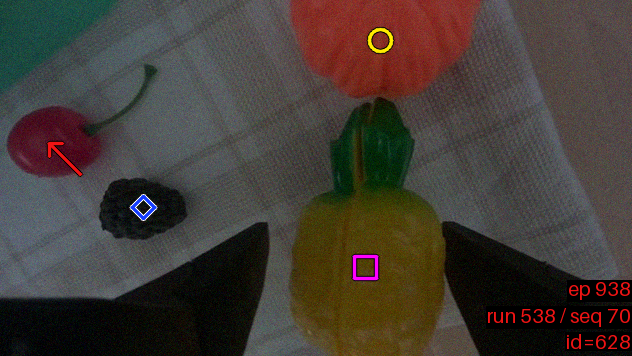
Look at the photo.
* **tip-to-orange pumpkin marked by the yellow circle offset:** right: 0.4cm; up: 6.1cm; back: 1.6cm
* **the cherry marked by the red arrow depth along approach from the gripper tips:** 0.5cm
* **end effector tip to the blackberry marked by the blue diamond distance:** 7.1cm
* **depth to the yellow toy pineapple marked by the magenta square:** 8.0cm
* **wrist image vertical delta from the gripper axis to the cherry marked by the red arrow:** up: 3.1cm
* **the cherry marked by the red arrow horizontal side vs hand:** left
